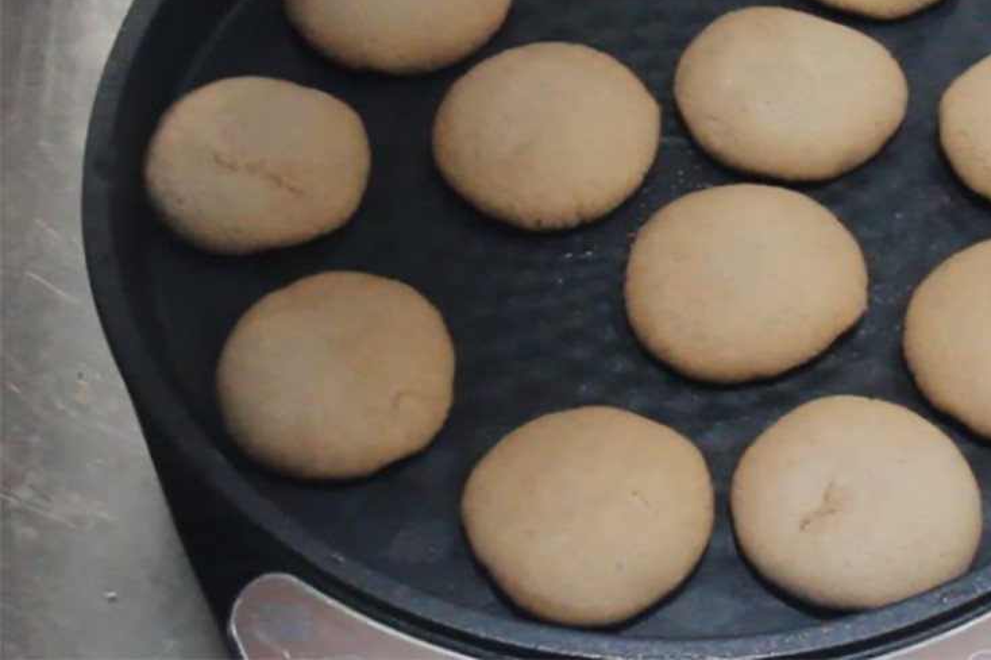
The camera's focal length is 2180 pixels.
1. What's the distance to the point at (409, 325) from the camera position? Give it in metres. Just the number.
0.648
2. What is the depth value of the point at (560, 10)? Give it in metres. Just the number.
0.735
3. Estimate, in the real 3D scene, the distance from the point at (987, 443) to the round dough bun at (589, 514). Give it in metres. Just the number.
0.123
4. Are the camera and the round dough bun at (589, 514) separated by more than 0.3 metres? True or false?
true
5. distance from the point at (560, 10) to the point at (535, 401)? Give it in metres. Just the number.
0.146
6. please estimate depth for the point at (987, 443)
Give it in metres. Just the number.
0.655
7. Tell me the distance between the camera and the point at (535, 401). Give it in metres. Just the number.
0.657
